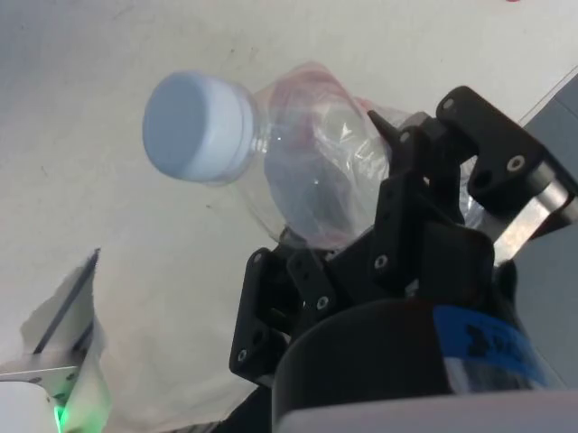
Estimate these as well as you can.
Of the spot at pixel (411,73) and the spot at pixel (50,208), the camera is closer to the spot at pixel (50,208).
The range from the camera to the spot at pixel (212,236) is 544 mm.
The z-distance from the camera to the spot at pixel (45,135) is 367 mm.
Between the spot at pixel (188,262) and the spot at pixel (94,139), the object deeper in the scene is the spot at pixel (188,262).
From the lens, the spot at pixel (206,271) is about 586 mm away.
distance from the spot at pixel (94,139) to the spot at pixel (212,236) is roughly 182 mm
